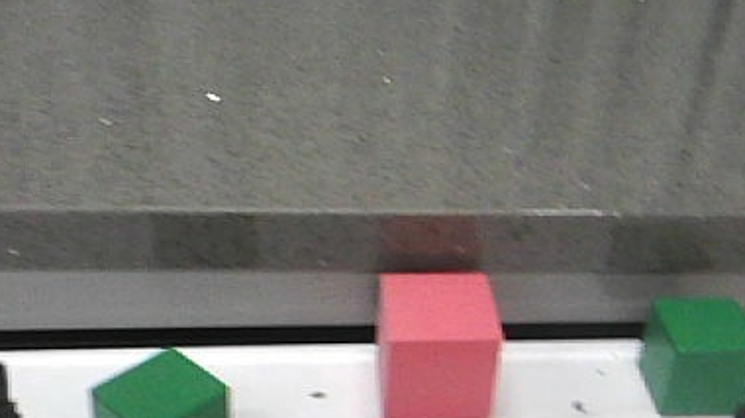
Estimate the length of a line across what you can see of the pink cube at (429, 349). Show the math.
Actual span ≈ 6.1 cm
Endpoints: (379, 349), (498, 349)
Span in the image = 498 - 379 = 119 px
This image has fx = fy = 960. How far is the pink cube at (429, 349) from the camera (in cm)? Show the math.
Distance from the camera = focal length · actual span / span in the image = 960 · 6.1 / 119 = 49.2 cm
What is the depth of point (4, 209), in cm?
51.2
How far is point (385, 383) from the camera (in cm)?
50.2
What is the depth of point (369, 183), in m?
0.55
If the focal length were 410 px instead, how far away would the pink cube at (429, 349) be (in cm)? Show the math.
Distance from the camera = focal length · actual span / span in the image = 410 · 6.1 / 119 = 21.0 cm
